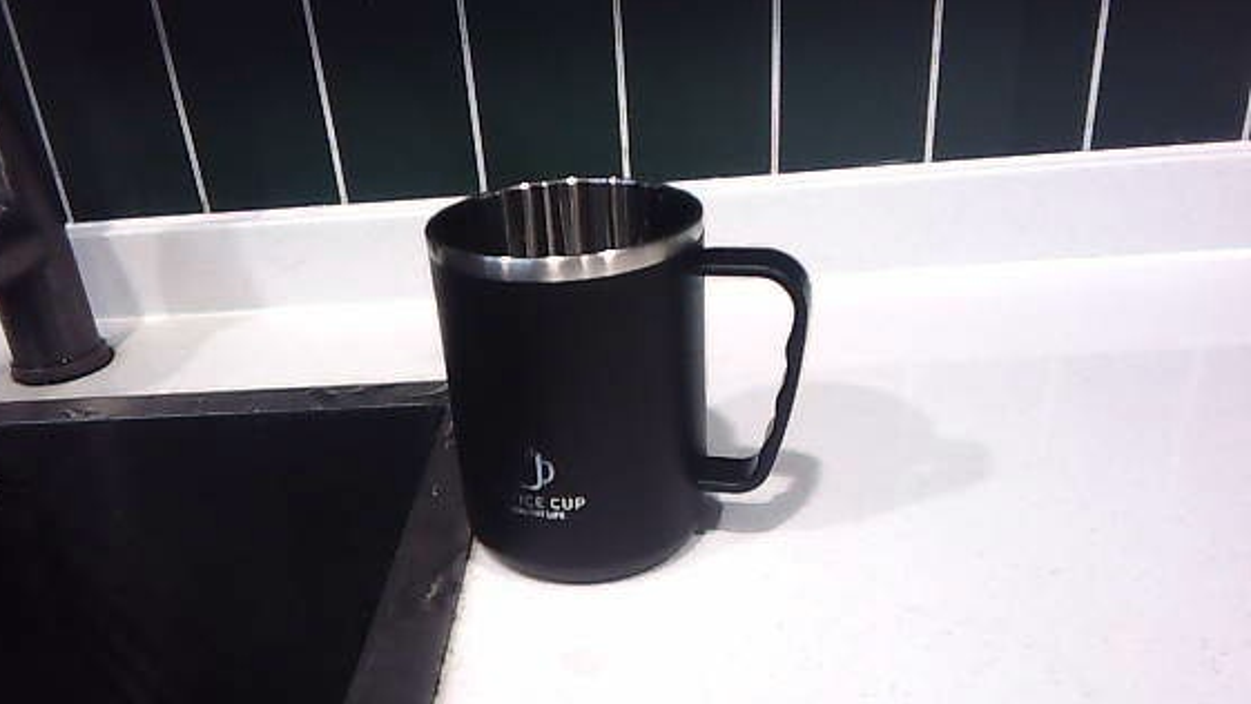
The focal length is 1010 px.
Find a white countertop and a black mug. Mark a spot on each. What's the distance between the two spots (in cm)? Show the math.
White countertop: pixel (937, 620), depth ~ 29.3 cm
Black mug: pixel (592, 379), depth ~ 28.7 cm
Offset in the image plane ~ 12.1 cm
Depth offset = 29.3 - 28.7 = 0.6 cm
Distance = sqrt(offset in the image plane**2 + depth offset**2) = sqrt(12.1**2 + 0.6**2) = 12.1 cm
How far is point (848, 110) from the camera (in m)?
0.52
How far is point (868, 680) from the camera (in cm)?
27.4
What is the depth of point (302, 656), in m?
0.50
